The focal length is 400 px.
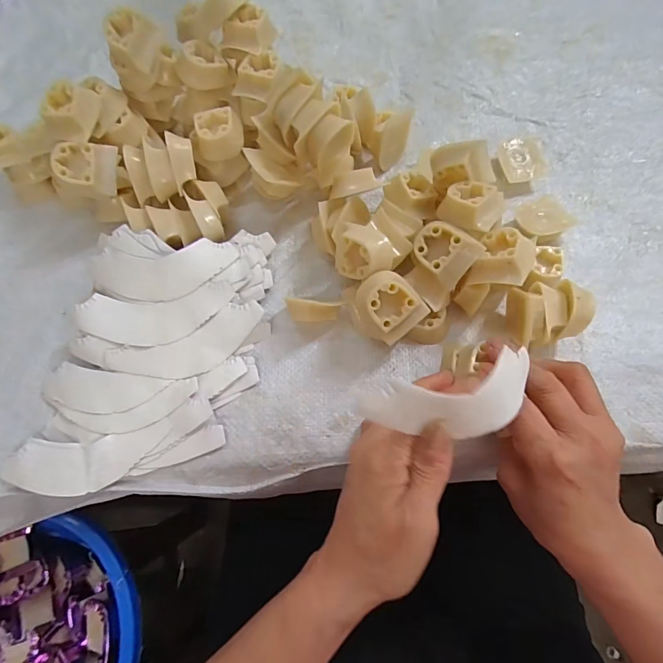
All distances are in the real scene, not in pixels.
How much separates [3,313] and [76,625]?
11.81 inches

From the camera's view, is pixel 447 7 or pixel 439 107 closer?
pixel 439 107

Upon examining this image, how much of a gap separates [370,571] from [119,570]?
261 millimetres

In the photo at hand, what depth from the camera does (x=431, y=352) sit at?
313 mm

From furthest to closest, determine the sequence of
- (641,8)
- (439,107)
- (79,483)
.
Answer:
1. (641,8)
2. (439,107)
3. (79,483)

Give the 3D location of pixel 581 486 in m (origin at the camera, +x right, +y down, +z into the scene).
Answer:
(0.138, 0.085, 0.221)

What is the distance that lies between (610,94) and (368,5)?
0.908 feet

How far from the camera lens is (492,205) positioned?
285 mm

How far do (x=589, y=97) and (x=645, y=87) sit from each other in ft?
0.196

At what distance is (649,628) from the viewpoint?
21.9 cm

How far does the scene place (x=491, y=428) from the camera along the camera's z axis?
0.712 feet

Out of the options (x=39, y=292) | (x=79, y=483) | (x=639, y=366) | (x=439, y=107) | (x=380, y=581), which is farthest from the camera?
(x=439, y=107)

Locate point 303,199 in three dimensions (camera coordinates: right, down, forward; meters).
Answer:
(-0.025, -0.119, 0.361)

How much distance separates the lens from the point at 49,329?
1.073ft

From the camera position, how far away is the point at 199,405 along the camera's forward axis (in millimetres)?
287

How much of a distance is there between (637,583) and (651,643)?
31 mm

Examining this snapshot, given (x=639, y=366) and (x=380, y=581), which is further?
(x=639, y=366)

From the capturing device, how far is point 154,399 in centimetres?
29.4

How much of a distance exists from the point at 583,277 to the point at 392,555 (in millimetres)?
271

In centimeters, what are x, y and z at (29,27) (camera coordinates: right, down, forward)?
(-32.7, -32.9, 43.4)

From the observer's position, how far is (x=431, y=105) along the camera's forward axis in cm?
39.3

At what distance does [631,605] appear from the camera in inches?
8.72

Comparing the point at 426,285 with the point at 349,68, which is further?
the point at 349,68
